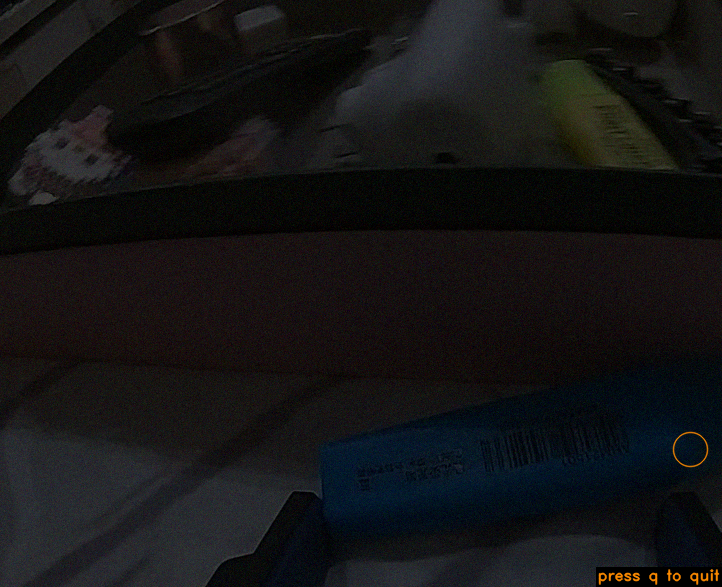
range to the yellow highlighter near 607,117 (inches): 6.7
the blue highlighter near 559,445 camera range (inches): 4.0
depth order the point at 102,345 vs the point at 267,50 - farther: point at 267,50
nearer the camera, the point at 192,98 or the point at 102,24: point at 192,98
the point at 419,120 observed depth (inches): 5.8
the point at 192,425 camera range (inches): 5.8
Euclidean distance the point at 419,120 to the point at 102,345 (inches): 4.3
